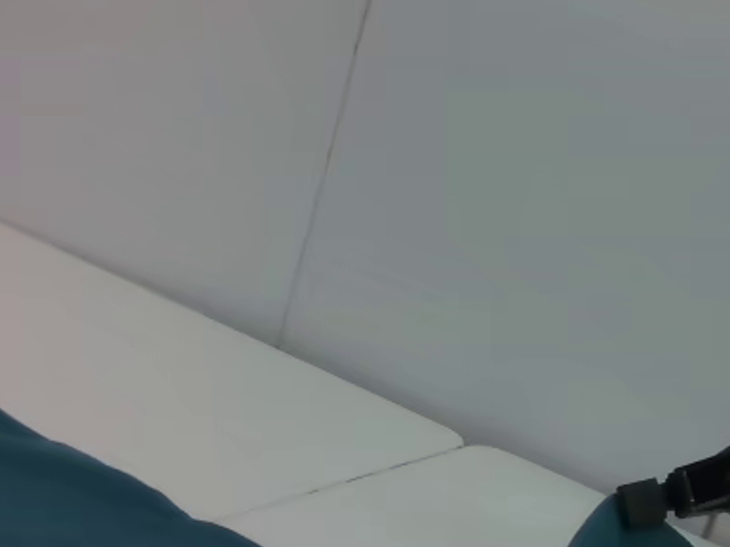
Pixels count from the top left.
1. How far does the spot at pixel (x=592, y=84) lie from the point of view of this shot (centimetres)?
Roughly 84.7 cm
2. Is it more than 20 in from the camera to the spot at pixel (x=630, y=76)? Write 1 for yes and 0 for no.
1
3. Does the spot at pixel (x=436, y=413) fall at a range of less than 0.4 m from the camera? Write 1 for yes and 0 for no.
0
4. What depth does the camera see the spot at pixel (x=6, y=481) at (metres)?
Roughly 0.577 m
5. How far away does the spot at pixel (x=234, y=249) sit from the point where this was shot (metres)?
Roughly 1.010 m
